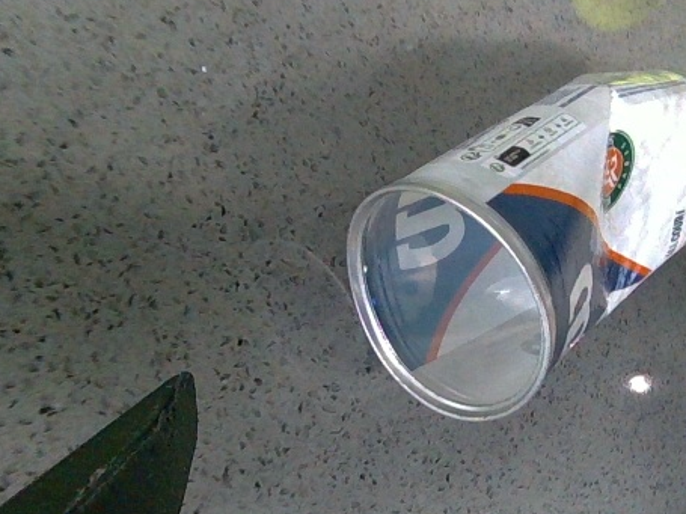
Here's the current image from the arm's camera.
### In terms of distance to the camera, which is greater: the spot at pixel [403, 44] or the spot at pixel [70, 130]? Return JSON.
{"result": "spot at pixel [403, 44]"}

### Compare the spot at pixel [133, 214] with the spot at pixel [335, 335]: which one is closer to the camera? Return JSON.
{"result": "spot at pixel [133, 214]"}

### If I'm looking through this camera, how far away is the spot at pixel [266, 323]? Report lengths in cm. Return JSON.
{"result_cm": 18.9}

### Give me the depth of the spot at pixel [578, 208]. Report lengths in cm. Return JSON.
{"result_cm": 17.3}

